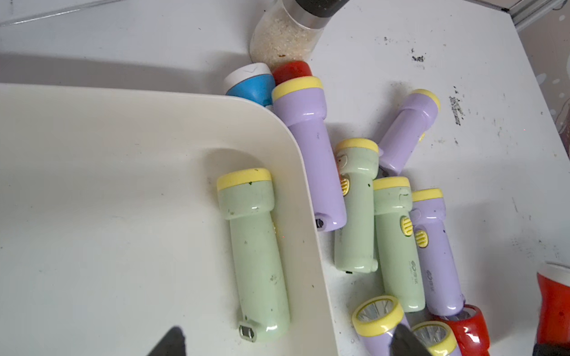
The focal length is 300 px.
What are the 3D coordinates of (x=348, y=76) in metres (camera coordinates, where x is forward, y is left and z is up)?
(0.379, -0.081, 0.122)

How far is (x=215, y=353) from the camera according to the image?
23.3cm

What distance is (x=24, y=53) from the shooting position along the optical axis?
9.25 inches

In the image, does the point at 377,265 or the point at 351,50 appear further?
the point at 351,50

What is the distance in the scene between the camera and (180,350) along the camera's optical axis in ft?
0.301

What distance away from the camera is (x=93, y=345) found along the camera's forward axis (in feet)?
0.676

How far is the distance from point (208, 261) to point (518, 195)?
474 millimetres

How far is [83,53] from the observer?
25.3 cm

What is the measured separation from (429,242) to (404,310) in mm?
73

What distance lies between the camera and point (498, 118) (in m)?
0.499

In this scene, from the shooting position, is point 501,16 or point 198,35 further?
point 501,16

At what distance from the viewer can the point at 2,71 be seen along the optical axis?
226 mm

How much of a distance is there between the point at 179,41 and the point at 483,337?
40.1cm

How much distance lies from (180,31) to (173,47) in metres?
0.020

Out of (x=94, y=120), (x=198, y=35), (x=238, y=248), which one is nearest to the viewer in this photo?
(x=94, y=120)

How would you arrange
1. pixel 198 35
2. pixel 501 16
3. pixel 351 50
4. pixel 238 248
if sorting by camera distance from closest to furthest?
pixel 238 248, pixel 198 35, pixel 351 50, pixel 501 16

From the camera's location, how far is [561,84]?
24.39 inches

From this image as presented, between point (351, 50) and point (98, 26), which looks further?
point (351, 50)

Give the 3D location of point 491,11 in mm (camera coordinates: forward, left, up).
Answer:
(595, -416, 314)

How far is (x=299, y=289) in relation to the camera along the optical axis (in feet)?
0.755

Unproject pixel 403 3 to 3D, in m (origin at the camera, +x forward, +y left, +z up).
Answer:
(0.475, -0.190, 0.263)

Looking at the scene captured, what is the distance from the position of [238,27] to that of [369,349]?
324mm

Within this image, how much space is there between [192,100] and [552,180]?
1.994 ft
